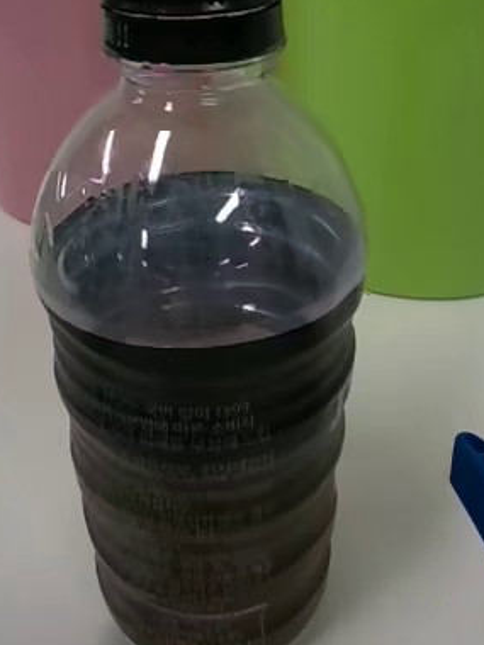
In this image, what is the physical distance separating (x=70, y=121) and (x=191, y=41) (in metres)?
0.262

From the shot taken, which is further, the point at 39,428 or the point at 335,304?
the point at 39,428

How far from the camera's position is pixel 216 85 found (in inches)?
4.23

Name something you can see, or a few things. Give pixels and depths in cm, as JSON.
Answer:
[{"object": "bottle", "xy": [201, 350], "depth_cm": 11.6}]

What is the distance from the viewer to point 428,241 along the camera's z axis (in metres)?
0.305

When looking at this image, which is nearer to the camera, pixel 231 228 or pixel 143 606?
pixel 231 228

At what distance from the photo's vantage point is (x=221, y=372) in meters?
0.119

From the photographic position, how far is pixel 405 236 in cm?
30.6

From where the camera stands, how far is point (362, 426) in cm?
26.3

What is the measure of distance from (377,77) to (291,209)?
0.575 ft

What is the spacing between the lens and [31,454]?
0.822ft

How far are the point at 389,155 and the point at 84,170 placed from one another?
0.196 m

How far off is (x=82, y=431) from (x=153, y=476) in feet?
0.062

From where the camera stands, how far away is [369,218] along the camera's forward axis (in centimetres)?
30.6

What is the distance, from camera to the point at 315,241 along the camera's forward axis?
11.9 centimetres

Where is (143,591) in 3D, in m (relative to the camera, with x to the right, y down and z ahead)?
(-0.024, 0.066, 0.168)

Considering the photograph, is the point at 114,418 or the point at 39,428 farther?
the point at 39,428

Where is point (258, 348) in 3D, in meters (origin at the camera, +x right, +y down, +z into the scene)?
(0.003, 0.004, 0.118)
